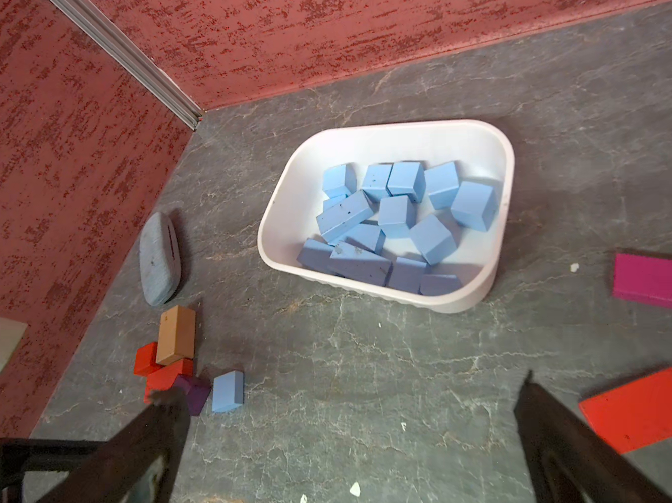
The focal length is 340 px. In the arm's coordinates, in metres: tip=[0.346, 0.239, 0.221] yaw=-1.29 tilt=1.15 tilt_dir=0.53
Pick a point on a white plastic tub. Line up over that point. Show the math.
White plastic tub: at (469, 143)
Going straight down, the gripper lands at: (487, 450)
Gap right in the picture ≈ 0.043 m (measured in the arm's xy plane; from this camera angle, the point appears left of the landing spot)
Gap up in the picture ≈ 0.225 m
Picture right, in the arm's axes = (cos(yaw), sin(yaw)) = (cos(-1.29), sin(-1.29)) = (0.277, -0.961)
Picture up, in the arm's axes = (-sin(yaw), cos(yaw)) = (0.961, 0.277)
Move = gap right · picture right + gap up · picture up = 0.043 · (0.277, -0.961) + 0.225 · (0.961, 0.277) = (0.228, 0.021) m
Target = tip + move = (0.346, 0.239) + (0.228, 0.021) = (0.574, 0.260) m
Length of the move = √(0.228² + 0.021²) = 0.229 m
Lined up already (within 0.02 m)? 0.229 ≥ 0.02, so no
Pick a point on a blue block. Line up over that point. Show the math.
Blue block: at (476, 202)
Going straight down, the gripper lands at: (487, 450)
Gap right in the picture ≈ 0.035 m (measured in the arm's xy plane; from this camera angle, the point appears left of the landing spot)
Gap up in the picture ≈ 0.173 m
Picture right, in the arm's axes = (cos(yaw), sin(yaw)) = (cos(-1.29), sin(-1.29)) = (0.277, -0.961)
Picture up, in the arm's axes = (-sin(yaw), cos(yaw)) = (0.961, 0.277)
Move = gap right · picture right + gap up · picture up = 0.035 · (0.277, -0.961) + 0.173 · (0.961, 0.277) = (0.176, 0.014) m
Target = tip + move = (0.346, 0.239) + (0.176, 0.014) = (0.522, 0.253) m
Length of the move = √(0.176² + 0.014²) = 0.177 m
Lined up already (within 0.02 m)? 0.177 ≥ 0.02, so no
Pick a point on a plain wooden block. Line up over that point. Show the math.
Plain wooden block: at (178, 321)
Going straight down, the gripper lands at: (487, 450)
Gap right in the picture ≈ -0.328 m
Gap up in the picture ≈ 0.128 m
Picture right, in the arm's axes = (cos(yaw), sin(yaw)) = (cos(-1.29), sin(-1.29)) = (0.277, -0.961)
Picture up, in the arm's axes = (-sin(yaw), cos(yaw)) = (0.961, 0.277)
Move = gap right · picture right + gap up · picture up = -0.328 · (0.277, -0.961) + 0.128 · (0.961, 0.277) = (0.032, 0.351) m
Target = tip + move = (0.346, 0.239) + (0.032, 0.351) = (0.378, 0.590) m
Length of the move = √(0.032² + 0.351²) = 0.352 m
Lined up already (within 0.02 m)? 0.352 ≥ 0.02, so no
